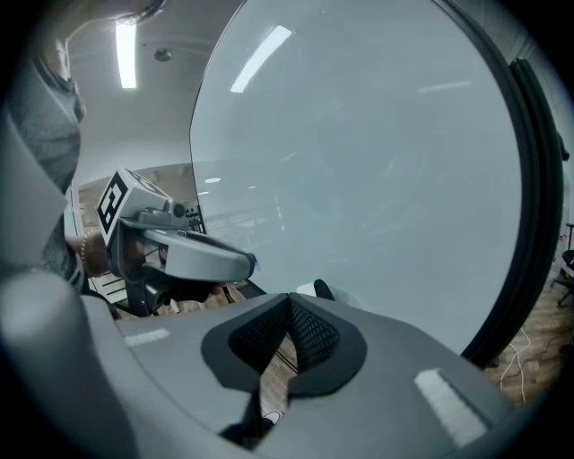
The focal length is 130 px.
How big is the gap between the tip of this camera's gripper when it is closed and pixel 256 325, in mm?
39

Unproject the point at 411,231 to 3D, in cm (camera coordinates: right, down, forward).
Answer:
(10.0, 0.2, 8.7)

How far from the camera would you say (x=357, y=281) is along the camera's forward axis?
138mm

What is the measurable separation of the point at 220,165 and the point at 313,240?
0.368 metres

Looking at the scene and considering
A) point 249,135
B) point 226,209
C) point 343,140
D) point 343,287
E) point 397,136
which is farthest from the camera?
point 226,209

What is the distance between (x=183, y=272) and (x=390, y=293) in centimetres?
19.1

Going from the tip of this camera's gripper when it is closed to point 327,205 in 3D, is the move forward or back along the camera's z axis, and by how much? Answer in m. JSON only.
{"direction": "forward", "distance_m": 0.038}

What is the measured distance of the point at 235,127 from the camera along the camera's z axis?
0.246m

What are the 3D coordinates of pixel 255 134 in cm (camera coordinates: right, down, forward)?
(-5.6, -16.3, 20.5)

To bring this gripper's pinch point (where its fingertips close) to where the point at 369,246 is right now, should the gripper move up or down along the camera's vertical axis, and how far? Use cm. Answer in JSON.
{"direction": "up", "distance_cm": 3.6}

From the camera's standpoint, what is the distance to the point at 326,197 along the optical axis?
14.3 cm

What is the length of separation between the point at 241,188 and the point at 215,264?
22.9 centimetres

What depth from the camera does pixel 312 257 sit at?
183 mm

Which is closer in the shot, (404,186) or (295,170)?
(404,186)

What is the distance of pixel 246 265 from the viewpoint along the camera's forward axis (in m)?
0.115

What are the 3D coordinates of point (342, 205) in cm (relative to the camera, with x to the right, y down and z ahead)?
(5.6, -2.3, 13.2)

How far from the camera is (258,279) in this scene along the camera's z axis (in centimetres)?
34.8

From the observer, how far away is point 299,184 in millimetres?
167

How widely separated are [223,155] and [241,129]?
12.7 cm

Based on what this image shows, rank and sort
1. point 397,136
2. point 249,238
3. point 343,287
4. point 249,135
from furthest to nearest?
1. point 249,238
2. point 249,135
3. point 343,287
4. point 397,136

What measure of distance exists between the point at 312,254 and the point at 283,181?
0.109 meters

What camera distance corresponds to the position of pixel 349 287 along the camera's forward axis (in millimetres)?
148

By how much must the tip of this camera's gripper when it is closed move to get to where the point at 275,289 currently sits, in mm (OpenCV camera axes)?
(-19, 84, 185)

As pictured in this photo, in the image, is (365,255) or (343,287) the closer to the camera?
(365,255)

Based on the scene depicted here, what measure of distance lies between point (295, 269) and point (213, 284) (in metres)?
0.127

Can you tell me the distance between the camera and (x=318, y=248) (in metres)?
0.171

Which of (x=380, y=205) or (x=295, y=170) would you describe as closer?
(x=380, y=205)
